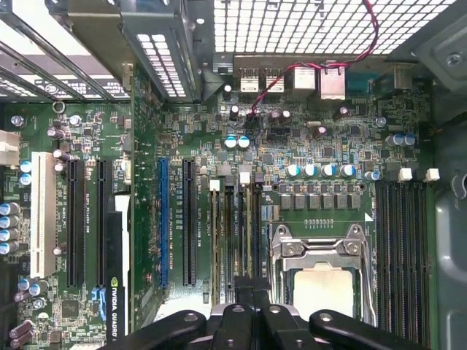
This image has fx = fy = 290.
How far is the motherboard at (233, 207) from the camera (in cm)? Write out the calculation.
True size ≈ 30.9 cm
Edges: (18, 208), (433, 207)
Size in the image = √((433 - 18)² + (208 - 207)²) = 415 px
Depth = focal length · true size / size in the image = 290 · 30.9 / 415 = 21.6 cm
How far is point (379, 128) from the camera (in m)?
0.220
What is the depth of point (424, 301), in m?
0.214
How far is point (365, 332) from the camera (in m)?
0.099
